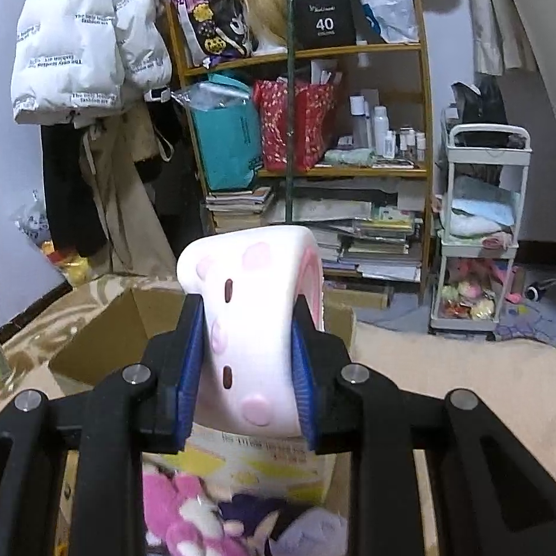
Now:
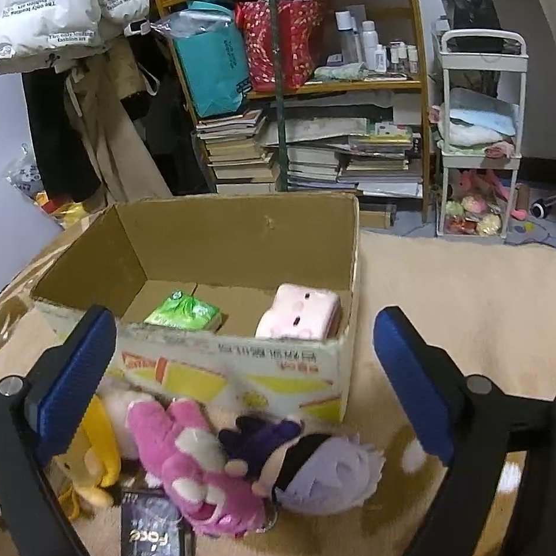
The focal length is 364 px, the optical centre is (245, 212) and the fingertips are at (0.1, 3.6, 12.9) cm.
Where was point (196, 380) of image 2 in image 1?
[196, 458]
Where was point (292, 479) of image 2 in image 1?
[283, 533]
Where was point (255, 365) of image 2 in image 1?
[252, 453]
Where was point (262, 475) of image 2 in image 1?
[256, 532]
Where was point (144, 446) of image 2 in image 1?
[151, 511]
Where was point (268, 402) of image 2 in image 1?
[259, 481]
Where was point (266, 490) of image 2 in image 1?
[260, 544]
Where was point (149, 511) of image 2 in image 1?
out of view
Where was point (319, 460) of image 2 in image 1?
[305, 520]
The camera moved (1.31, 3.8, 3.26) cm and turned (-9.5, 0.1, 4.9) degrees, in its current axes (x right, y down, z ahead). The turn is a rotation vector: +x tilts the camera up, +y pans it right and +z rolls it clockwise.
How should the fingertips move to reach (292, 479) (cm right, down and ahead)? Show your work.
Match in image 1: (283, 533)
Lens distortion: too large to triangulate
Depth by eye: about 16.4 cm
Right of the camera: about 2.7 cm
Down from the camera: about 15.2 cm
From the fingertips = (right, down, depth) - fingertips = (2.7, 15.2, 16.4) - (0.1, 3.6, 12.9) = (2.6, 11.6, 3.5) cm
Between the fingers? no
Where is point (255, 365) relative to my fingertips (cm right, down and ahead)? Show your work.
Match in image 1: (252, 453)
Lens distortion: too large to triangulate
Depth by eye: about 20.2 cm
Right of the camera: about 0.6 cm
Down from the camera: about 9.1 cm
From the fingertips = (right, down, depth) - fingertips = (0.6, 9.1, 20.2) - (0.1, 3.6, 12.9) = (0.5, 5.5, 7.3) cm
Between the fingers? no
